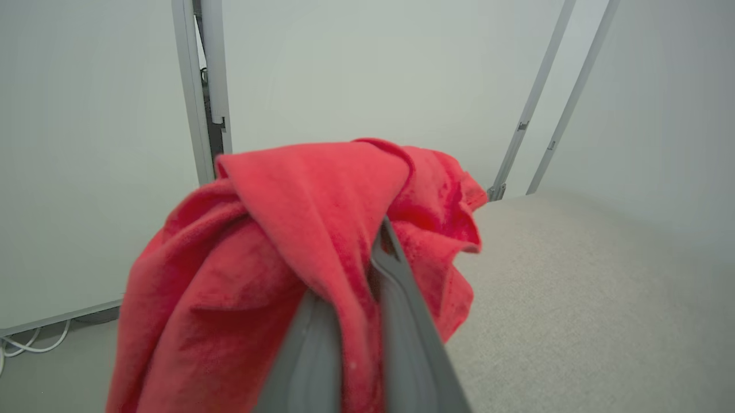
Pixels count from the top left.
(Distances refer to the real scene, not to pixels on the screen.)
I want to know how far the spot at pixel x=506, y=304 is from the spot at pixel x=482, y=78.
Looks like 28.3in.

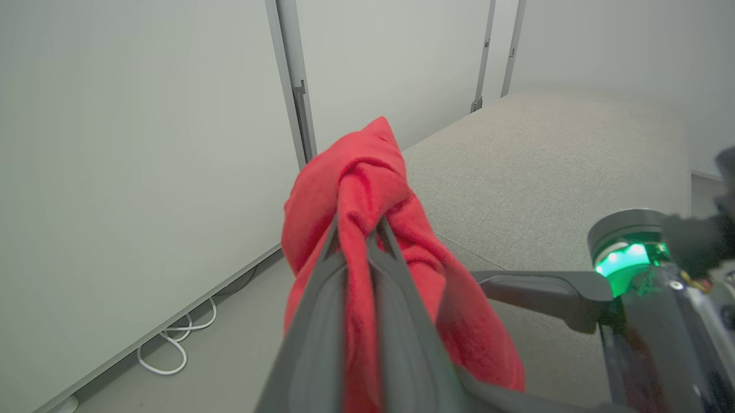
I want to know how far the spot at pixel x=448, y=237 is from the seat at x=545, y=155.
Looks like 12.0in.

